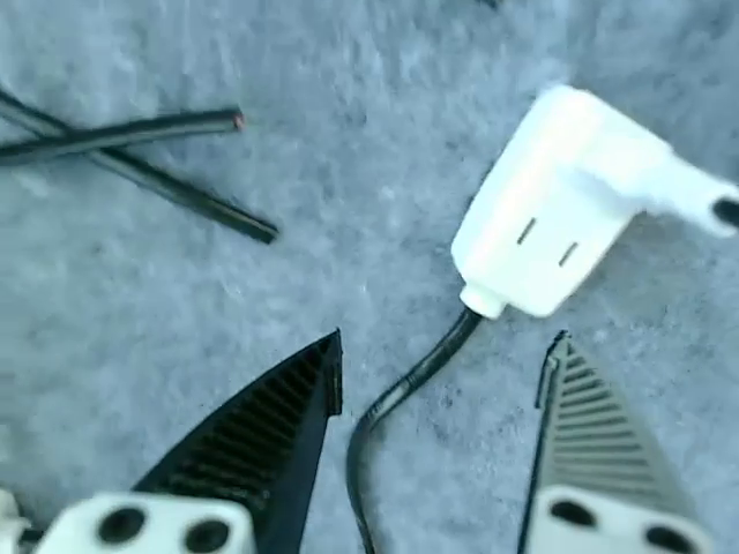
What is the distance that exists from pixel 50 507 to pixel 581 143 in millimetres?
203

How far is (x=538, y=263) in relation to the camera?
130 mm

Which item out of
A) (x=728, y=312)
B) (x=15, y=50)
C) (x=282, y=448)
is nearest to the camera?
(x=282, y=448)

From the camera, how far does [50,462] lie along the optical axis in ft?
0.567

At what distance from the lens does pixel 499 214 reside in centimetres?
12.5

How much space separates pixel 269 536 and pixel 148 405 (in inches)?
4.01

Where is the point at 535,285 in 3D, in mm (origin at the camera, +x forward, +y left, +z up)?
(132, -42, -2)

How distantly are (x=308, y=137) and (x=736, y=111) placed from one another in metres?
0.109

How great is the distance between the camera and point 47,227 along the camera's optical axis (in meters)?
0.141

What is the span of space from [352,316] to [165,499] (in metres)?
0.083

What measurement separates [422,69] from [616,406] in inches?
3.43

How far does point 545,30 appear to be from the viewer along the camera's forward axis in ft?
0.408

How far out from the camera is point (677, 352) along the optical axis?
0.530 feet

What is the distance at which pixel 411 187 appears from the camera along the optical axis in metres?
0.139

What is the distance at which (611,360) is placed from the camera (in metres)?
0.162

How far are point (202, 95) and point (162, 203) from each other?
1.21 inches

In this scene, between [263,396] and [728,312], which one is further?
[728,312]

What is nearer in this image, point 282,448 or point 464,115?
point 282,448

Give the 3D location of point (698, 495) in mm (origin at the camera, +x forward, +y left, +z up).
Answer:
(186, -118, -78)

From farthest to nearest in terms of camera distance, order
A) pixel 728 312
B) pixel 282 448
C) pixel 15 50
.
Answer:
pixel 728 312, pixel 15 50, pixel 282 448

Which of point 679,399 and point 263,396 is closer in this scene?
point 263,396

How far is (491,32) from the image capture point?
12.5 centimetres

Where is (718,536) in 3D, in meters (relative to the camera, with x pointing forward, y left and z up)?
(0.195, -0.132, -0.097)
